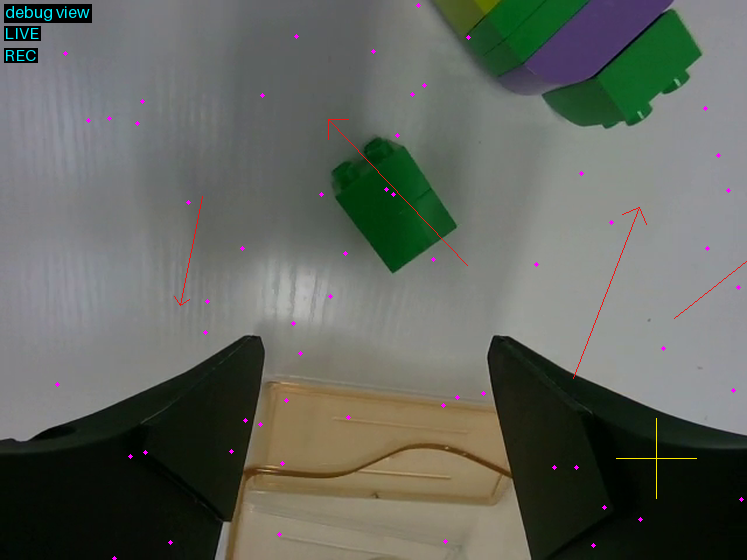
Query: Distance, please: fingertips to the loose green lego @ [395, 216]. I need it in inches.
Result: 2.1 inches away.
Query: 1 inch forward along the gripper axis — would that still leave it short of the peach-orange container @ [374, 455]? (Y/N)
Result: N.
